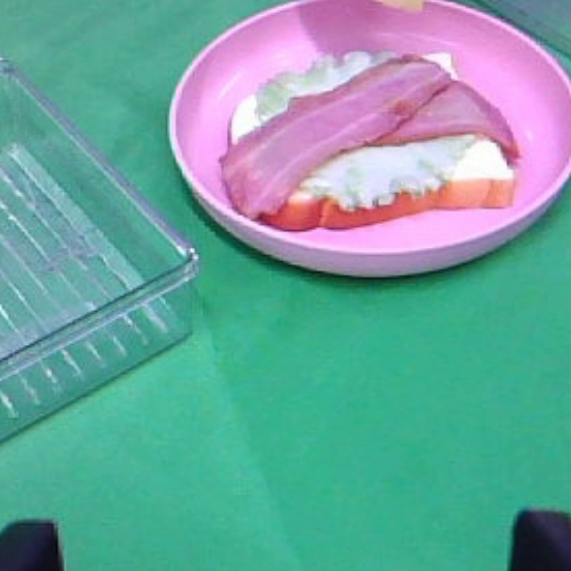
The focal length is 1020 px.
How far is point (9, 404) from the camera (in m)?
0.42
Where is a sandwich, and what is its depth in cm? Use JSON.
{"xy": [363, 137], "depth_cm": 51.0}
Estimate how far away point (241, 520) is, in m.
0.41
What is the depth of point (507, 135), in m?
0.52
